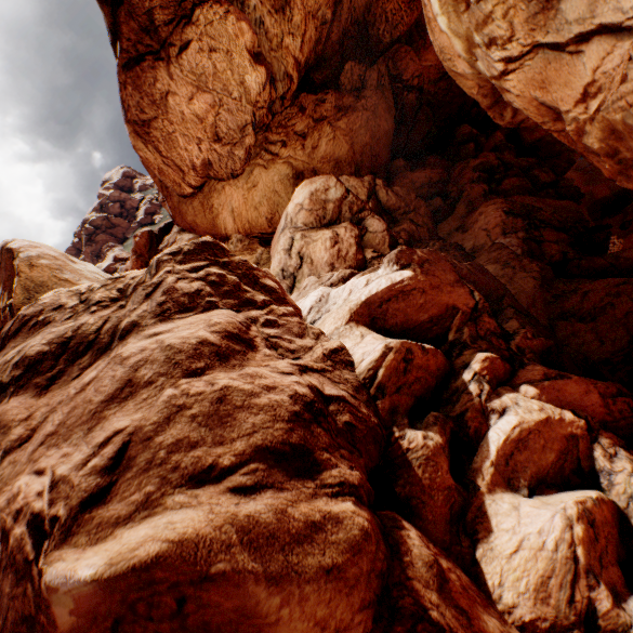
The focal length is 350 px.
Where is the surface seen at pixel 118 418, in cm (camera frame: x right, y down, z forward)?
(-518, 265, 935)

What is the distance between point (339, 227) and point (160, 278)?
1387cm

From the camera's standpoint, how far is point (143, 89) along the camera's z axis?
25149 millimetres

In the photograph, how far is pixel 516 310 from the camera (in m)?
17.1

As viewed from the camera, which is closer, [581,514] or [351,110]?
[581,514]

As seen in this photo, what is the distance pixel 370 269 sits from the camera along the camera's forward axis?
16096 millimetres

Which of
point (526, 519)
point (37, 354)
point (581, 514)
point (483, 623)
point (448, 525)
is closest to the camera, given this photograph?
point (483, 623)

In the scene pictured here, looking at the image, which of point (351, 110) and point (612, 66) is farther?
point (351, 110)

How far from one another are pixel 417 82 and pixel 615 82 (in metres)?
27.6

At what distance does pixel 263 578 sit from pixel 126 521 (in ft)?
10.5

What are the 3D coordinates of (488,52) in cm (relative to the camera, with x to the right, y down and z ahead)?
(615, -945, 1186)

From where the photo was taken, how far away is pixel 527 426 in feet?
34.9

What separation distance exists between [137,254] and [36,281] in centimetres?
1500

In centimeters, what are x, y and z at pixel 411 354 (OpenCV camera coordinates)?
(327, 127, 1180)

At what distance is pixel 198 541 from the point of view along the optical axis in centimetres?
683

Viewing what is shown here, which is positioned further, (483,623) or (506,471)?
(506,471)

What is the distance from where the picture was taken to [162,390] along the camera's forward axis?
9614 millimetres

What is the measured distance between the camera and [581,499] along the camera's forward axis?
878cm

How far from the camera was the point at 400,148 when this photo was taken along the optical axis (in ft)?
116

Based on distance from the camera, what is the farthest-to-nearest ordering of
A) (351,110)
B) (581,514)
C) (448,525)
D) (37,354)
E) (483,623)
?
(351,110)
(37,354)
(448,525)
(581,514)
(483,623)

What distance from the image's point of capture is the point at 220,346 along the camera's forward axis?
1117cm

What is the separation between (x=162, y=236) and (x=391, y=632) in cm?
4322

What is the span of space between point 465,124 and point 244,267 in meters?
33.3
